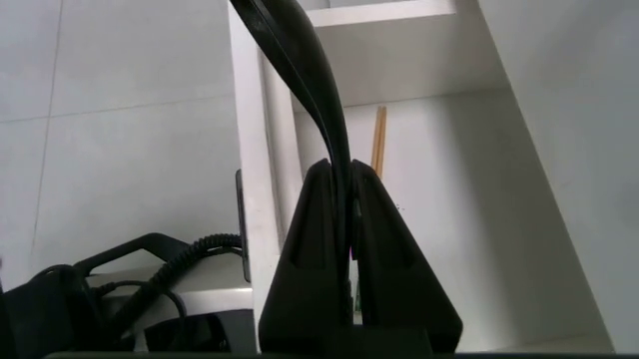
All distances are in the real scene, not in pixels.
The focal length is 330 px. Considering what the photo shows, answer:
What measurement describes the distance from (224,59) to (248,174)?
74.3 cm

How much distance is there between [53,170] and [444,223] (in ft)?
2.84

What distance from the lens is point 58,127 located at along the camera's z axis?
794mm

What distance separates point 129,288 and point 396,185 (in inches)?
14.86

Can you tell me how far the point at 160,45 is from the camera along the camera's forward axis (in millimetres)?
854

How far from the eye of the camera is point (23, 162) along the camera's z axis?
0.77 m

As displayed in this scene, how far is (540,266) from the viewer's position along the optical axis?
1.079 ft

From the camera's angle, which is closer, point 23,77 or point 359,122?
point 359,122

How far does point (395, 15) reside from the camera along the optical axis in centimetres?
26.5

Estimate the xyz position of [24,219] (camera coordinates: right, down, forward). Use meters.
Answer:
(-0.659, 0.090, 0.726)

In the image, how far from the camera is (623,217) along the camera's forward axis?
0.14m

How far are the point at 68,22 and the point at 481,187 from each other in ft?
3.67

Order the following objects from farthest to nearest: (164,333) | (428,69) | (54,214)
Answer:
1. (54,214)
2. (164,333)
3. (428,69)

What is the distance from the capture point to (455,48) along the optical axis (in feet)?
1.01

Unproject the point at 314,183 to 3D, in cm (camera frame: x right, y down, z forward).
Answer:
(-0.1, 0.1, 10.6)

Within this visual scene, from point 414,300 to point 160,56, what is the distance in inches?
37.47

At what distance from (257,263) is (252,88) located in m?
0.11

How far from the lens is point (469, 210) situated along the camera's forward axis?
348 mm

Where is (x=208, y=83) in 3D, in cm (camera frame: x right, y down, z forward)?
(-27.2, -24.2, 81.0)

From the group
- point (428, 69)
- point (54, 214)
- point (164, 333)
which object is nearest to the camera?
point (428, 69)

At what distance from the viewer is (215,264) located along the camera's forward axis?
1.553 feet

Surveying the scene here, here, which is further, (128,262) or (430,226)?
(128,262)

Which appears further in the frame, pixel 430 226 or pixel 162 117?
pixel 162 117
